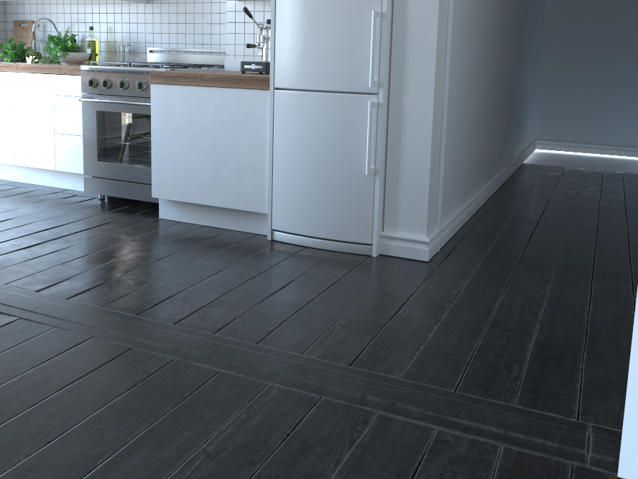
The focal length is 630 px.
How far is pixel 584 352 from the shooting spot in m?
2.29

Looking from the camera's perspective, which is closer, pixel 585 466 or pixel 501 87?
pixel 585 466

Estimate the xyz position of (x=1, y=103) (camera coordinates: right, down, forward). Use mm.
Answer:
(-2302, -986, 4552)

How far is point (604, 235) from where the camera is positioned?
372cm

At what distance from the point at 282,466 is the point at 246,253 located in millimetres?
1694

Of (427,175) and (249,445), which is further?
(427,175)

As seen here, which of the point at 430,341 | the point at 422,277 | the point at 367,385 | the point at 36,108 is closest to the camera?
the point at 367,385

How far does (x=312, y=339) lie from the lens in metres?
2.29

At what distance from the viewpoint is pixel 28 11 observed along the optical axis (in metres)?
4.91

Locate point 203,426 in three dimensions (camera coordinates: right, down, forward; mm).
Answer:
(-306, 489, 1772)

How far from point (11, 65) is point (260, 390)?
360 cm

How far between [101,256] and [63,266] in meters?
0.20

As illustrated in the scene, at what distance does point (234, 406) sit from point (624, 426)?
115cm

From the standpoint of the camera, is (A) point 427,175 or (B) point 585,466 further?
(A) point 427,175

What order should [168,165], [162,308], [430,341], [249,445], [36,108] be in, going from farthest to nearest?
1. [36,108]
2. [168,165]
3. [162,308]
4. [430,341]
5. [249,445]

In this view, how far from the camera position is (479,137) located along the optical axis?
13.6 ft

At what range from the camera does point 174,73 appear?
346 centimetres

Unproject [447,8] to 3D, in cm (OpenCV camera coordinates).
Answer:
(63, -113, 298)

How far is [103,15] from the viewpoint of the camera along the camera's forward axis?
15.1 ft

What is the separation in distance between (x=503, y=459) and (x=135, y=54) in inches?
155

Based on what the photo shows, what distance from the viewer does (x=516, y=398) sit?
1940mm

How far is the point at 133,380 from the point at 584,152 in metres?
6.45

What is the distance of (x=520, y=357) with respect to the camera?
7.20 feet
